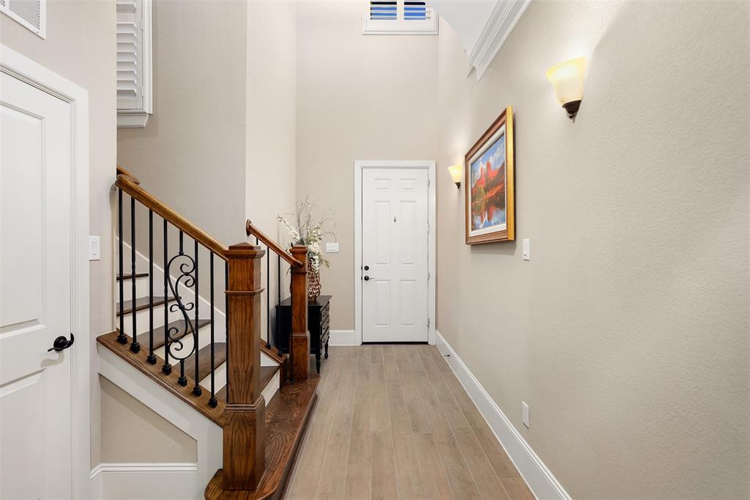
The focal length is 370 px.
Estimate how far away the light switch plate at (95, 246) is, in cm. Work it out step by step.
Edges: (94, 235), (94, 260)
Physical size ≈ 11.9 cm
Apparent size = 260 − 235 = 25 px
Distance = focal length × physical size / apparent size = 370 × 11.9 / 25 = 176.1 cm
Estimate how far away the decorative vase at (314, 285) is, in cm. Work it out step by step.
Edges: (314, 269), (314, 301)
Physical size ≈ 32.8 cm
Apparent size = 301 − 269 = 32 px
Distance = focal length × physical size / apparent size = 370 × 32.8 / 32 = 379.2 cm
